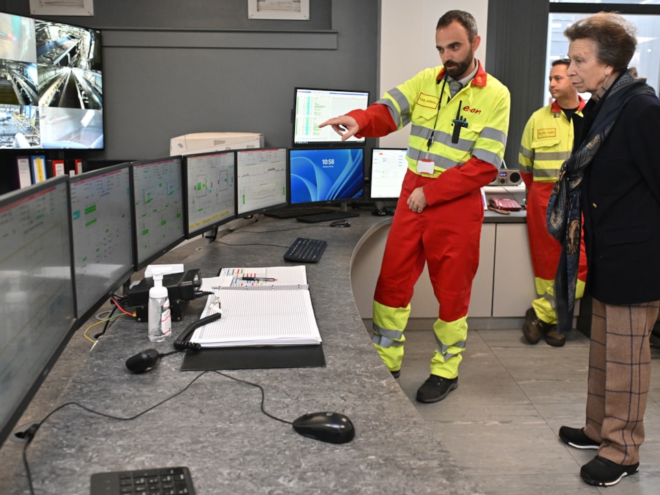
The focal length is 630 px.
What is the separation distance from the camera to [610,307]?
6.42ft

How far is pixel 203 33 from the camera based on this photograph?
381 cm

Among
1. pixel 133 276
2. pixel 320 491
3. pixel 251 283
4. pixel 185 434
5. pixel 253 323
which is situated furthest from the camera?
pixel 133 276

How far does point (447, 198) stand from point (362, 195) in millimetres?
1345

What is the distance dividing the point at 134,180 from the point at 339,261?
0.83m

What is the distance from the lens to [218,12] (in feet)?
12.7

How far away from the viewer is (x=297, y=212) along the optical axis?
11.3ft

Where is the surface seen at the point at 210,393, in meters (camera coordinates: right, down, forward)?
(-0.23, 0.28, 1.21)

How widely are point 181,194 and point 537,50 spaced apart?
2721 millimetres

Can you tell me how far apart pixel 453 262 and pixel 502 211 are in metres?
1.13

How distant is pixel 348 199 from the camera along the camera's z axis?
138 inches

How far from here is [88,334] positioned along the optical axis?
1.66 metres

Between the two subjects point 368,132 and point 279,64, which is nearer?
point 368,132

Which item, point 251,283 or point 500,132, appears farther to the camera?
point 500,132

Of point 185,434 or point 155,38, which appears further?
point 155,38

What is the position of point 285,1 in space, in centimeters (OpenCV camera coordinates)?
(-27, -151, 384)

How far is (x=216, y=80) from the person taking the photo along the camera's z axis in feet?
12.7

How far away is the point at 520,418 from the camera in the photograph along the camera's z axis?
8.25 feet

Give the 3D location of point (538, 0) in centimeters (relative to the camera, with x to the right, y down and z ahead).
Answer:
(132, -156, 393)

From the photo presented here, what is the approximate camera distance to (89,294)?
1.46m

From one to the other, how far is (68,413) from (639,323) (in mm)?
1627

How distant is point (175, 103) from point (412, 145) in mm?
1901

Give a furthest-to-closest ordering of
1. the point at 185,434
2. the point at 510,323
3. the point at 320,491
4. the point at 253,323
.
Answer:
the point at 510,323, the point at 253,323, the point at 185,434, the point at 320,491
